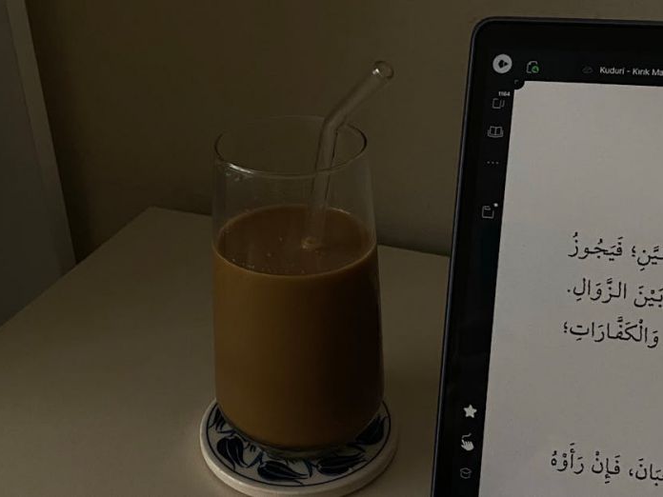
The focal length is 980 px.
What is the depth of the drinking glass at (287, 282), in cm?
59.3
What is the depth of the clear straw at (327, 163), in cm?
58.7
